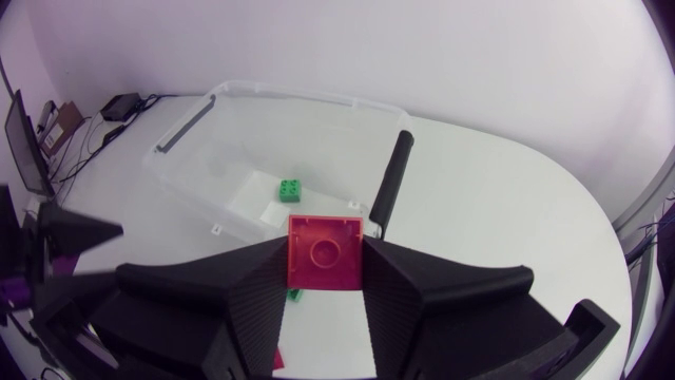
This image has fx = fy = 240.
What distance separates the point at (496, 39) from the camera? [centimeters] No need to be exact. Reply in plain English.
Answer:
From the lens, the point at (496, 39) is about 32 centimeters away.
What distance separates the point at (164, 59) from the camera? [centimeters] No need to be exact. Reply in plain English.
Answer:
From the lens, the point at (164, 59) is about 57 centimeters away.
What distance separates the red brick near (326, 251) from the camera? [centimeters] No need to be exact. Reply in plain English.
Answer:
From the lens, the red brick near (326, 251) is about 10 centimeters away.
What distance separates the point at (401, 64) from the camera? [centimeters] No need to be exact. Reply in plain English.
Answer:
From the lens, the point at (401, 64) is about 45 centimeters away.
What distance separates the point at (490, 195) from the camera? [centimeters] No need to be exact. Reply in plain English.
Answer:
From the lens, the point at (490, 195) is about 37 centimeters away.
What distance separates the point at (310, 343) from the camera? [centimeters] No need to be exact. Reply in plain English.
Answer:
From the lens, the point at (310, 343) is about 25 centimeters away.
